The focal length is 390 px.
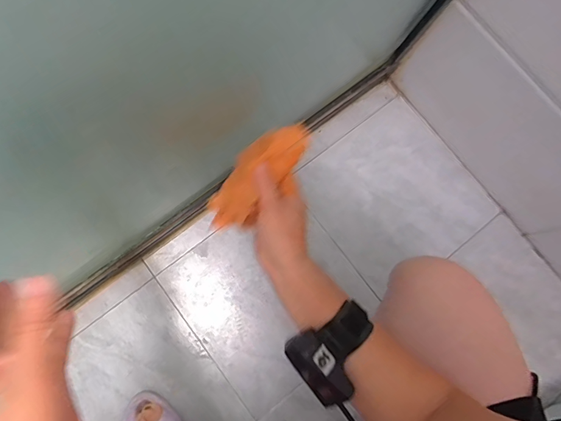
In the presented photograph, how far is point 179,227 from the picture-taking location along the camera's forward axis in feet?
2.25

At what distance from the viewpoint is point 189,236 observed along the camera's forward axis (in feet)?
2.31

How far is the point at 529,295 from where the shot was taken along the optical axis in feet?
2.64

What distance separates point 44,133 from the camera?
0.71m

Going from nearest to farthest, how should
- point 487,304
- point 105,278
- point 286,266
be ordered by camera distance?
1. point 286,266
2. point 487,304
3. point 105,278

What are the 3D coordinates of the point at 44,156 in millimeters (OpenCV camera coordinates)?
(-457, -104, 712)

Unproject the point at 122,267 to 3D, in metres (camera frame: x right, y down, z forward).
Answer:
(-0.272, 0.098, 0.653)

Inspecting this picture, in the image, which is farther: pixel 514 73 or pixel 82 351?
pixel 82 351

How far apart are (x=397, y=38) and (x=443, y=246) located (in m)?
0.38

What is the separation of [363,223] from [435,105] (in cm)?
25.4

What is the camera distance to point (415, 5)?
0.63 meters

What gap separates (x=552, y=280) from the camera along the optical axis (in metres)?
0.80

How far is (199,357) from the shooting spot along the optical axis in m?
0.68

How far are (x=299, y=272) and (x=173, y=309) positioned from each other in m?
0.37

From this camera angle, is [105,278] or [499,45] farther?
[105,278]

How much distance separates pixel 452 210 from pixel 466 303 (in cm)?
36.5

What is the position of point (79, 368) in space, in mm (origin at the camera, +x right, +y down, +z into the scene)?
(-341, 268, 645)

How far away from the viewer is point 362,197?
75.8 centimetres

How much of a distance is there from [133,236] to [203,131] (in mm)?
254

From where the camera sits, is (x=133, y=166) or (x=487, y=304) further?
(x=133, y=166)

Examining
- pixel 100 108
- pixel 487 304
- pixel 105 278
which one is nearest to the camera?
pixel 487 304

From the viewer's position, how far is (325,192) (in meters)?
0.75

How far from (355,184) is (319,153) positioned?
9.0 centimetres
